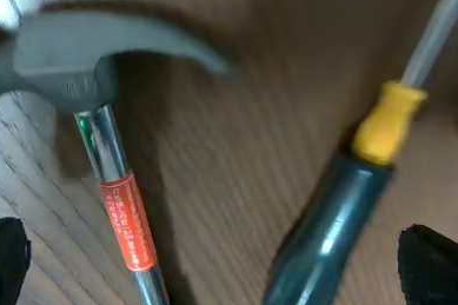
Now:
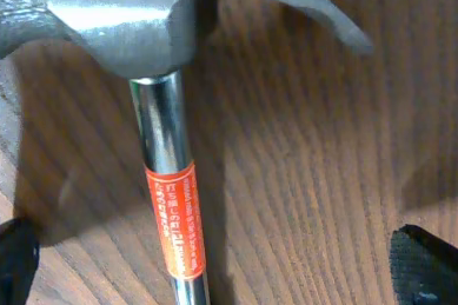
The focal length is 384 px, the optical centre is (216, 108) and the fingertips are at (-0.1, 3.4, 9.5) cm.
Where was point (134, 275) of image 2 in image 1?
[103, 281]
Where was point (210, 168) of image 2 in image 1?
[152, 181]
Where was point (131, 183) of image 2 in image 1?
[92, 199]
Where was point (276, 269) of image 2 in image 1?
[222, 263]
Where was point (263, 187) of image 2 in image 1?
[196, 191]
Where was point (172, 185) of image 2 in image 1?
[117, 189]
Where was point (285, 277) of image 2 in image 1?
[232, 269]
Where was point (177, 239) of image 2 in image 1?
[128, 235]
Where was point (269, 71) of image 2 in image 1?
[181, 102]
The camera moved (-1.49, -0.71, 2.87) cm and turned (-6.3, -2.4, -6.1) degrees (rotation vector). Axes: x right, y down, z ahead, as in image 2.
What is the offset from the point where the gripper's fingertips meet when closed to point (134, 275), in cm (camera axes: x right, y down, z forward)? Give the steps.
In image 1: (103, 281)
Lens distortion: small
Without the rotation = (103, 281) rotated by (6.3, 2.4, 6.1) degrees = (110, 220)
Shift in y = 220 - 275 = -55 px
Pixels from centre = 220 - 108 = 112 px
Depth = (focal length * move down - pixels from centre * move ahead) / shift = (384 * (-0.71) - 112 * 2.87) / (-55) = (-272.64 - 321.44) / (-55) = -594.08 / (-55) = 10.8 cm
Right of the camera = (x - centre x) * depth / focal length = (134 - 216) * 10.8 / 384 = -2.3 cm
Down from the camera = (y - centre y) * depth / focal length = (275 - 108) * 10.8 / 384 = 4.7 cm
Offset = (right, down, depth) - fingertips = (-2.3, 4.7, 10.8) - (-0.1, 3.4, 9.5) = (-2.2, 1.3, 1.3) cm
Would the fingertips close on that exact spot? no
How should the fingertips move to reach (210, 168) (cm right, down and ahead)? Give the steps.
In image 1: (152, 181)
Lens distortion: small
Without the rotation = (152, 181) rotated by (6.3, 2.4, 6.1) degrees = (164, 132)
Shift in x = 164 - 210 = -46 px
Pixels from centre = 164 - 216 = -52 px
Depth = (focal length * move right - pixels from centre * move ahead) / shift = (384 * (-1.49) - (-52) * 2.87) / (-46) = (-572.16 - (-149.24)) / (-46) = -422.92 / (-46) = 9.2 cm
Right of the camera = (x - centre x) * depth / focal length = (210 - 216) * 9.2 / 384 = -0.1 cm
Down from the camera = (y - centre y) * depth / focal length = (168 - 108) * 9.2 / 384 = 1.4 cm
Offset = (right, down, depth) - fingertips = (-0.1, 1.4, 9.2) - (-0.1, 3.4, 9.5) = (0.0, -2.0, -0.3) cm
Would the fingertips close on that exact spot? no
